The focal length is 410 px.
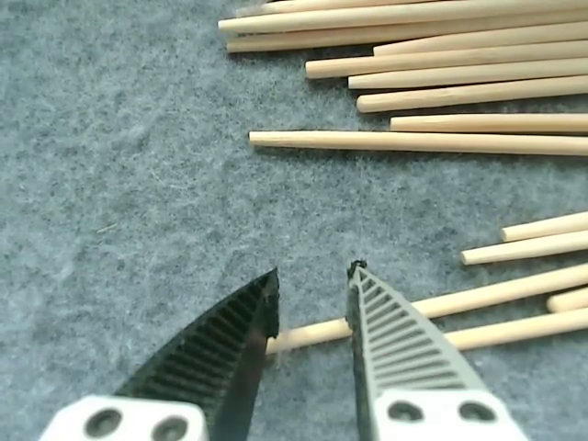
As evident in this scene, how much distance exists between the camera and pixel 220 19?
5.66 inches

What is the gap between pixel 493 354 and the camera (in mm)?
128

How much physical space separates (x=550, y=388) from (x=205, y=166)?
0.128 m

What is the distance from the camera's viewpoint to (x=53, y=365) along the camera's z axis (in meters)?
0.137

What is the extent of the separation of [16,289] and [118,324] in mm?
38

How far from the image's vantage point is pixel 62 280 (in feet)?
0.457

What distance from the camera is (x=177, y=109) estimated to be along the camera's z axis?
142 mm

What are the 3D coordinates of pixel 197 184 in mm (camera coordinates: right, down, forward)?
(-32, -12, 139)

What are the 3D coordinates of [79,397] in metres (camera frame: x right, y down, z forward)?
(-0.070, 0.058, 0.135)

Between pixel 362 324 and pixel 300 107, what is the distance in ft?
0.246

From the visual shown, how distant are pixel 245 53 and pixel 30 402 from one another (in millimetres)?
136

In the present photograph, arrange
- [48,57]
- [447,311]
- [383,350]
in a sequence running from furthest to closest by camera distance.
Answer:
1. [48,57]
2. [447,311]
3. [383,350]

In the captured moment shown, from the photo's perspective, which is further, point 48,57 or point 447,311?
point 48,57

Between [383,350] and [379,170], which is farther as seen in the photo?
[379,170]

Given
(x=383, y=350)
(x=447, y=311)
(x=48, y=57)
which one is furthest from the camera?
(x=48, y=57)

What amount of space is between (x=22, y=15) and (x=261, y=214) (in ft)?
0.377

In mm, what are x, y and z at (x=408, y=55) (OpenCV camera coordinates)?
(37, -52, 133)

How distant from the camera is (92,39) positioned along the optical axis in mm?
147

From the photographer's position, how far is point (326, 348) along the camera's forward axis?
0.130m

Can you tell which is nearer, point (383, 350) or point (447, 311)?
point (383, 350)

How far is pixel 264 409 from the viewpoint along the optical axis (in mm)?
130

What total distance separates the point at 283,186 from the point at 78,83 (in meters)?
0.081

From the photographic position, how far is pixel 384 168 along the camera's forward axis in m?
0.135
